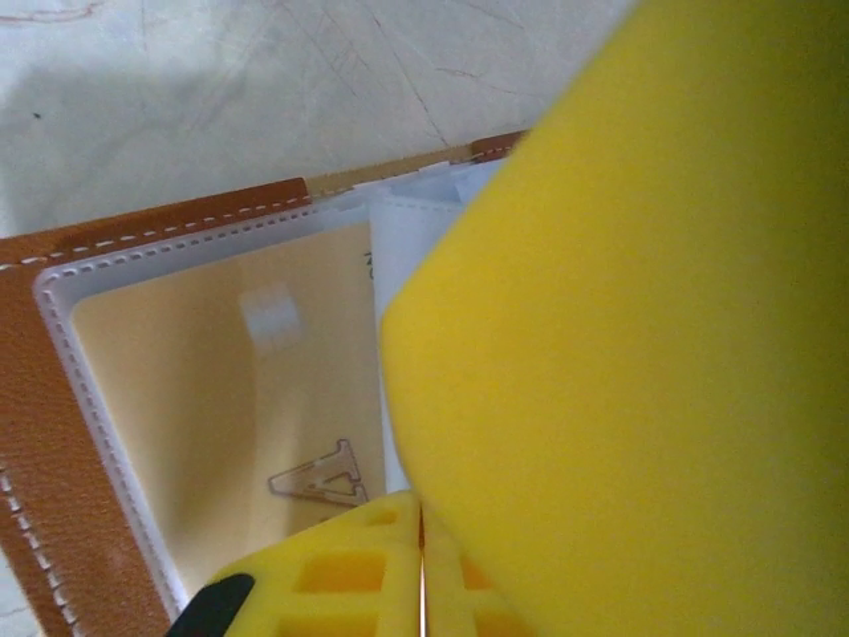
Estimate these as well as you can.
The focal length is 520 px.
How much approach distance remains between the fingertips and the yellow credit card at <226, 385>? Answer: 0.6cm
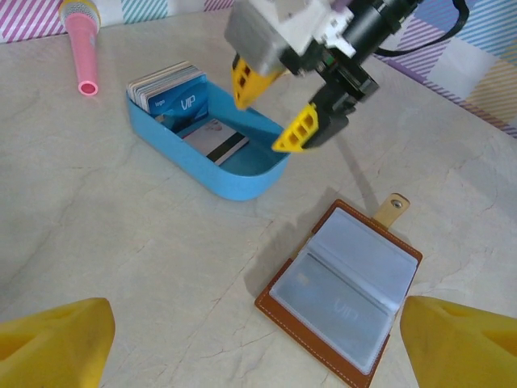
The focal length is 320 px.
How much approach distance remains between the fingertips and the cards at <178, 90>? Answer: 29.3cm
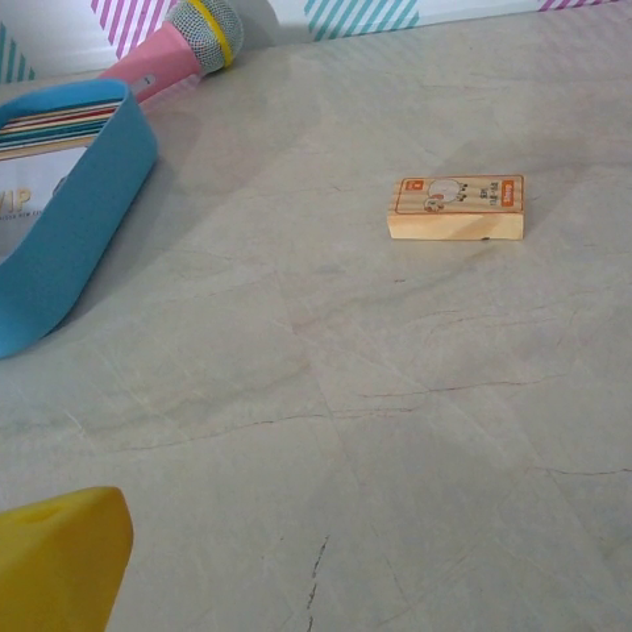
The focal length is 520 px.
How much approach distance remains between the fingertips and the small tan block at <458, 208>? Answer: 16.0cm
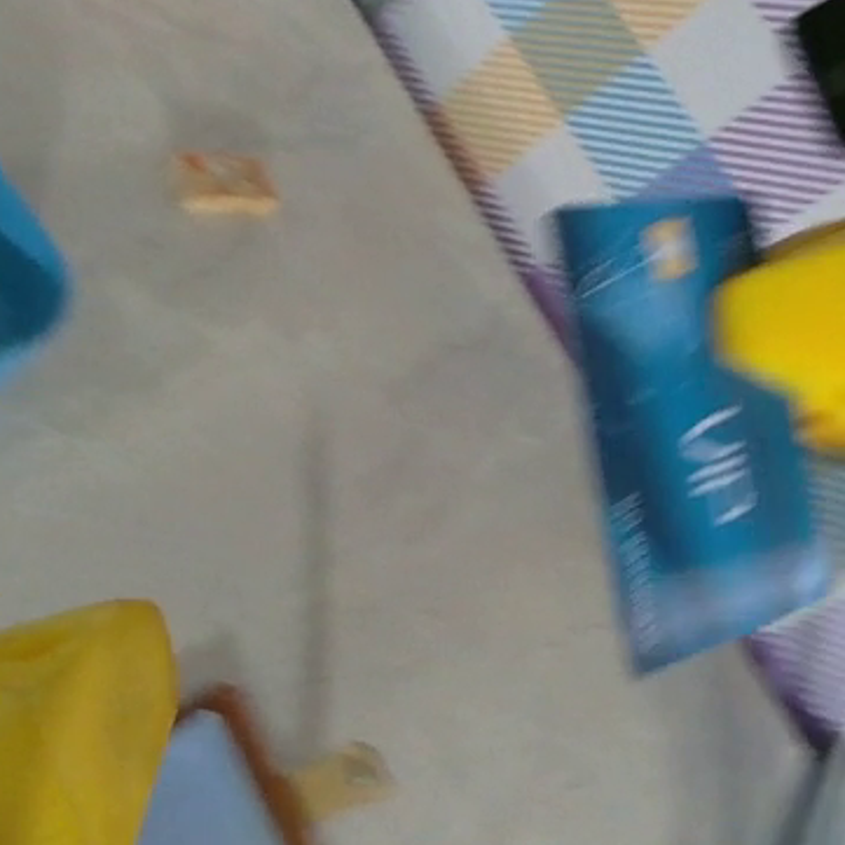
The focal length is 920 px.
How much approach distance remains between the fingertips and the blue card at <694, 438>? Answer: 7.9cm
